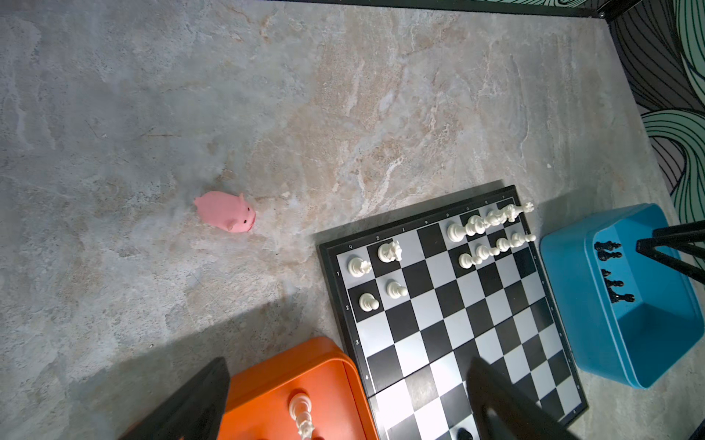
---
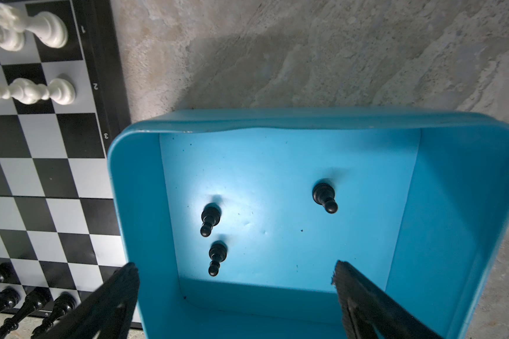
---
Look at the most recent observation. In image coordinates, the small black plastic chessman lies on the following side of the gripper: left.
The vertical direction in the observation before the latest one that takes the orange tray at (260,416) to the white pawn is up.
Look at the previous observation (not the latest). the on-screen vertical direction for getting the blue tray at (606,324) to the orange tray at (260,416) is down
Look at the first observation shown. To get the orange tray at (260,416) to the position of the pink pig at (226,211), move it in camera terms 3 centimeters to the left, 17 centimeters up and 0 centimeters back.
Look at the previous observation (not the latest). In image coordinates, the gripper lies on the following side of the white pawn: left.
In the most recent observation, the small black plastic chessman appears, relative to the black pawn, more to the left.
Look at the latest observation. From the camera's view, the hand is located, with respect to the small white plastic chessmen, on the right.
